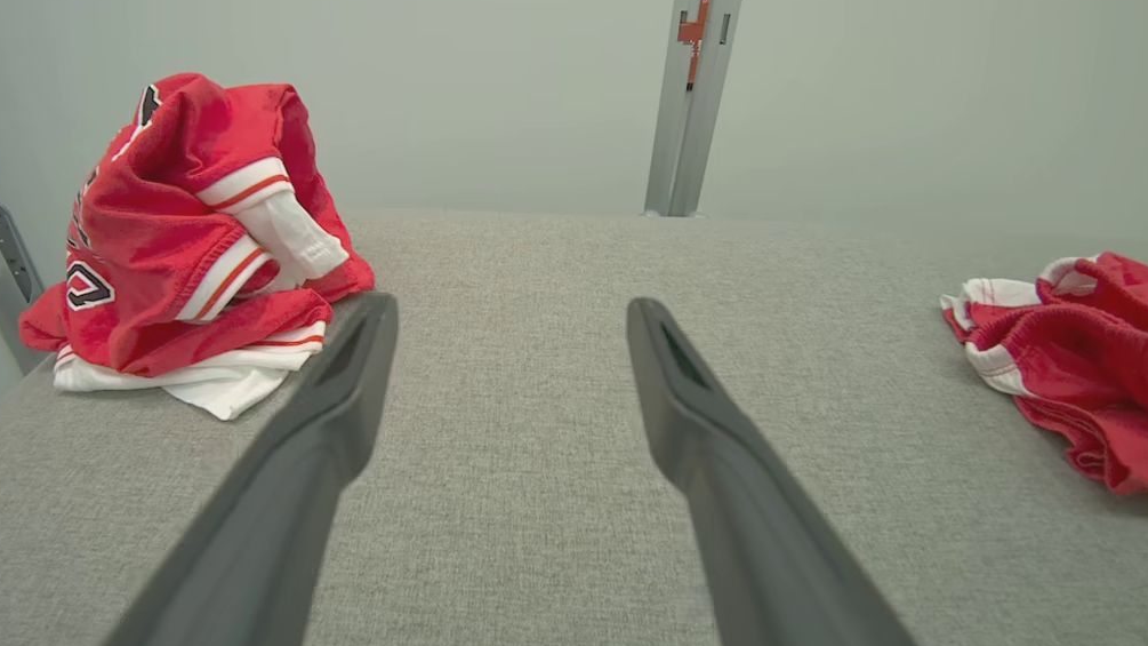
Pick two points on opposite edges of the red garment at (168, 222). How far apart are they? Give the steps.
True size ≈ 12.3 cm
Opposite edges: (134, 116), (212, 355)
Apparent size = √((212 − 134)² + (355 − 116)²) = 251 px
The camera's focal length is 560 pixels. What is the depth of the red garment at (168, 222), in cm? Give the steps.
Distance = focal length × true size ÷ apparent size = 560 × 12.3 ÷ 251 = 27.4 cm
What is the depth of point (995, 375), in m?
0.27
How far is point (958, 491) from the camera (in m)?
0.23
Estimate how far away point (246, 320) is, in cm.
28.6
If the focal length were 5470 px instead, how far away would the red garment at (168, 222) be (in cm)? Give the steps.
Distance = focal length × true size ÷ apparent size = 5470 × 12.3 ÷ 251 = 268.1 cm
